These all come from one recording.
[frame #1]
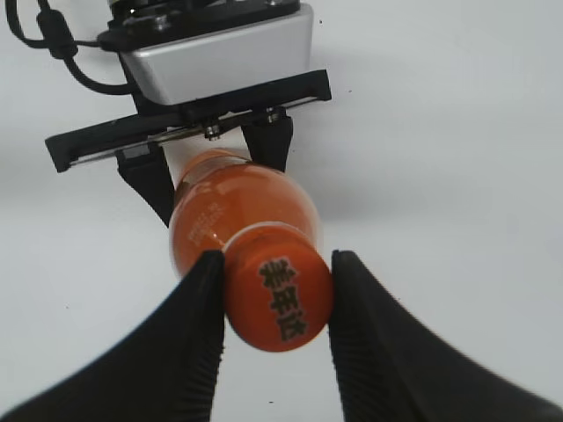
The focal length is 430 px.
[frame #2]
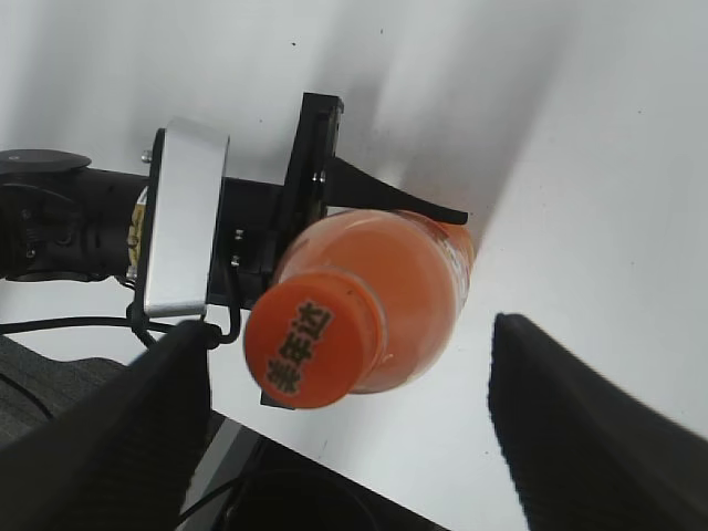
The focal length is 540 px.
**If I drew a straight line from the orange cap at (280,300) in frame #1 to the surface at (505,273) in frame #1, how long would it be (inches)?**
approximately 14.4 inches

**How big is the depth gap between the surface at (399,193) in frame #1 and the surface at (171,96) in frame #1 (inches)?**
approximately 8.2 inches

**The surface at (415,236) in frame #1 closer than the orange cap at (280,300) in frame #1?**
nope

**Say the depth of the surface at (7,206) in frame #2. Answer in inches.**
approximately 10.4 inches

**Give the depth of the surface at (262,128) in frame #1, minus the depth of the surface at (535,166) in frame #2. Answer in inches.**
-3.0 inches

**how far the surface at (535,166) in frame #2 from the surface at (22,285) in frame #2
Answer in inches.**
approximately 15.7 inches

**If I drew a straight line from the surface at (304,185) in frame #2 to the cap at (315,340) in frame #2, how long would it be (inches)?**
approximately 6.2 inches

